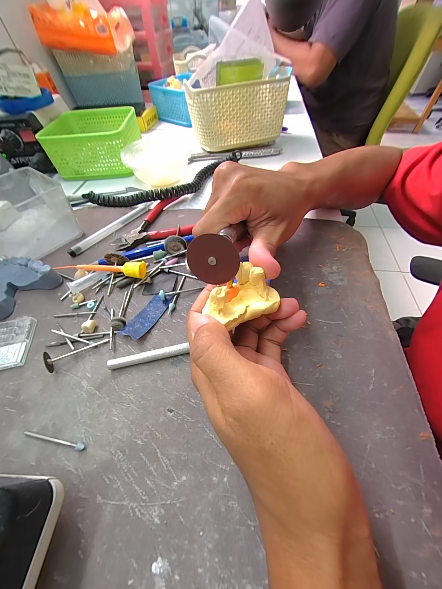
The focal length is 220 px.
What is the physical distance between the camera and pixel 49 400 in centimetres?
16.4

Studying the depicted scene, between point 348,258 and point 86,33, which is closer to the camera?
point 348,258

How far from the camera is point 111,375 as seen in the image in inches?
6.82

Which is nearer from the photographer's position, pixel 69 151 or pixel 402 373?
pixel 402 373

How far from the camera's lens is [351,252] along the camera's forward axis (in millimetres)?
245

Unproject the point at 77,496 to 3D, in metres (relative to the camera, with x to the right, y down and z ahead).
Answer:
(-0.086, 0.120, 0.131)

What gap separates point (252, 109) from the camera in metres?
0.353

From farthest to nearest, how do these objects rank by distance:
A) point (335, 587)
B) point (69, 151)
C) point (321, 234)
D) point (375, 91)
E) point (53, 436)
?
point (375, 91)
point (69, 151)
point (321, 234)
point (53, 436)
point (335, 587)

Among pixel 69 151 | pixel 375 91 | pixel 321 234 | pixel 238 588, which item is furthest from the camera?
pixel 375 91

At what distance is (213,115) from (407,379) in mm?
418

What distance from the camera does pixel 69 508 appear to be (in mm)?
128

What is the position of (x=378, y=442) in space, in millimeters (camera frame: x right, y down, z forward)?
(101, 95, 141)

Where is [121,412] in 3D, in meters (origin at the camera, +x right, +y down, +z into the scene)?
(-0.071, 0.085, 0.157)

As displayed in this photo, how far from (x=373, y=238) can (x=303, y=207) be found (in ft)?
4.696

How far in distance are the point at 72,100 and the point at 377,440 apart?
2.680ft

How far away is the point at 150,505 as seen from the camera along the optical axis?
5.01 inches

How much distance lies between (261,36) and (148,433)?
567 mm

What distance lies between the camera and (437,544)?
0.114 meters

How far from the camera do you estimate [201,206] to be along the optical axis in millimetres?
314

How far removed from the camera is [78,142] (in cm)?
32.5

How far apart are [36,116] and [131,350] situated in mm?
412

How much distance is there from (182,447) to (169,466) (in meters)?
0.012
